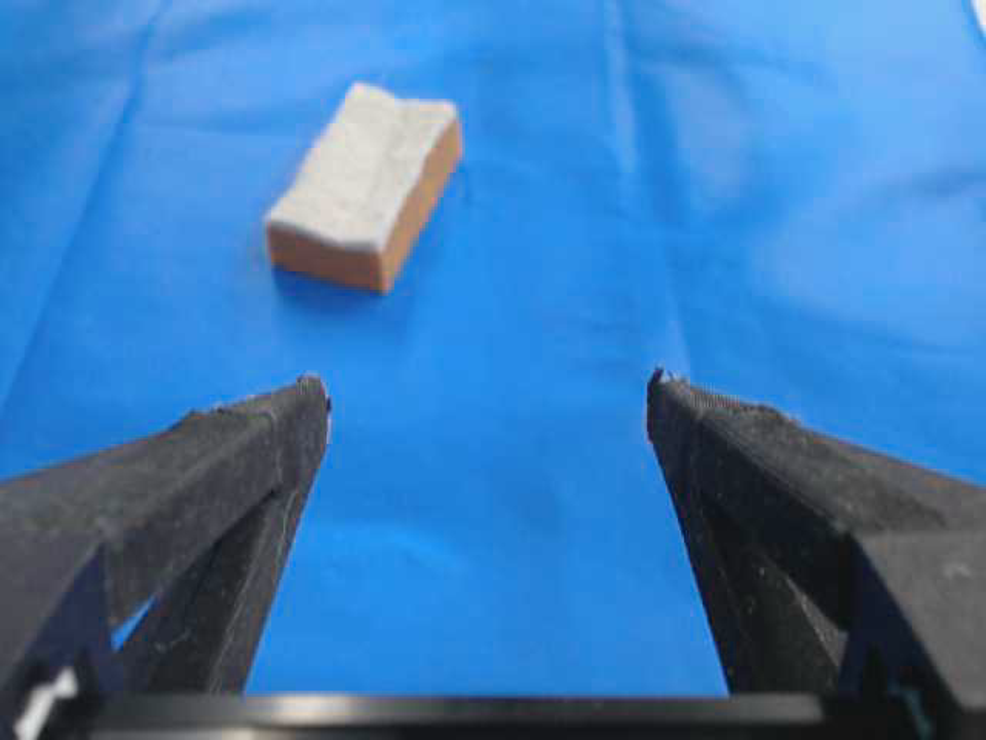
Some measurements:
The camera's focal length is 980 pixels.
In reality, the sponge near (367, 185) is 64 mm wide.
